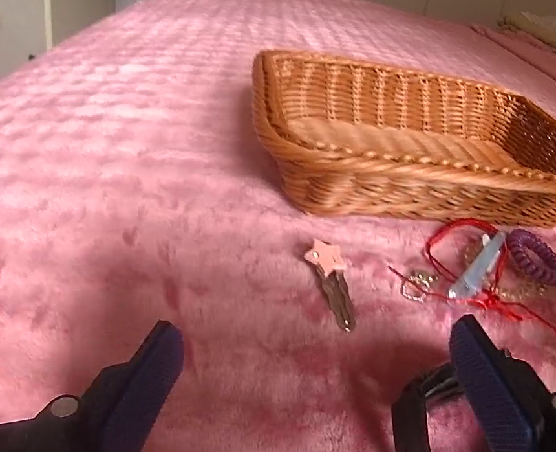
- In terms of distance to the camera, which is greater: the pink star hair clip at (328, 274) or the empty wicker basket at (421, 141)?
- The empty wicker basket lies farther out.
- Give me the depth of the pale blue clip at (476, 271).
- Looks like 0.211 m.
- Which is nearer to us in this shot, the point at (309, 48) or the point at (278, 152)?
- The point at (278, 152), it seems.
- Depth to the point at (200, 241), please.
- The point at (200, 241) sits about 0.223 m away.
